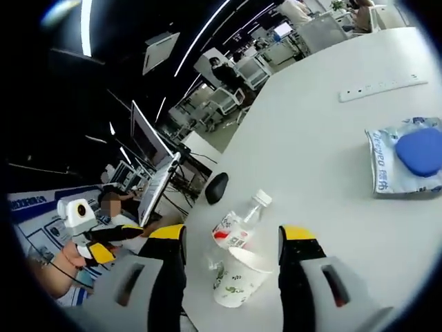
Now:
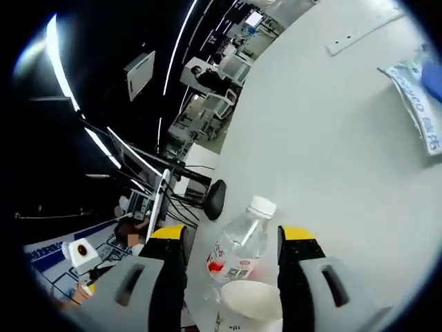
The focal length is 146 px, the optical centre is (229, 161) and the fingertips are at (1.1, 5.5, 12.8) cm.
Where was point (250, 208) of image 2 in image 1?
[256, 197]
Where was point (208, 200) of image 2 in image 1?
[211, 188]
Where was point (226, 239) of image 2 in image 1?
[232, 216]
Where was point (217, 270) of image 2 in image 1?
[222, 237]
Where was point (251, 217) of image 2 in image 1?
[254, 204]
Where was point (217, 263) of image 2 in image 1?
[223, 232]
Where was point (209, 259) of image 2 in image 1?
[215, 229]
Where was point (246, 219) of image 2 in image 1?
[250, 205]
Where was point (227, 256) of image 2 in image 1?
[232, 228]
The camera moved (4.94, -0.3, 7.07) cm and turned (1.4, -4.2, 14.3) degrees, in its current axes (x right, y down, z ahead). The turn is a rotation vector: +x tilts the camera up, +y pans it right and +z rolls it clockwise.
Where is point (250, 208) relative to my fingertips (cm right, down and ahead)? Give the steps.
In image 1: (256, 197)
Lens distortion: small
With the camera's turn undone = (256, 197) rotated by (-1.4, 4.2, -14.3) degrees = (276, 192)
Disparity in x = 276 − 250 = 26 px
Pixels from centre = 276 − 229 = 47 px
Depth = (focal length × move right − pixels from centre × move ahead) ÷ disparity = (146 × 4.94 − 47 × 7.07) ÷ 26 = (721.24 − 332.29) ÷ 26 = 388.95 ÷ 26 = 15.0 cm
Right of the camera ≈ 2.3 cm
Down from the camera ≈ 5.1 cm
Offset = (right, down, depth) − fingertips = (2.3, 5.1, 15.0) − (1.1, 5.5, 12.8) = (1.2, -0.4, 2.2) cm
Between the fingers? no
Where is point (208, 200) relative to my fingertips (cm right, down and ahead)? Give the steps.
In image 1: (211, 188)
Lens distortion: small
With the camera's turn undone = (211, 188) rotated by (-1.4, 4.2, -14.3) degrees = (229, 194)
Disparity in x = 229 − 208 = 21 px
Pixels from centre = 229 − 229 = 0 px
Depth = (focal length × move right − pixels from centre × move ahead) ÷ disparity = (146 × 4.94 − 0 × 7.07) ÷ 21 = (721.24 − 0) ÷ 21 = 721.24 ÷ 21 = 34.3 cm
Right of the camera ≈ -5.0 cm
Down from the camera ≈ 9.7 cm
Offset = (right, down, depth) − fingertips = (-5.0, 9.7, 34.3) − (1.1, 5.5, 12.8) = (-6.1, 4.2, 21.5) cm
Between the fingers? no
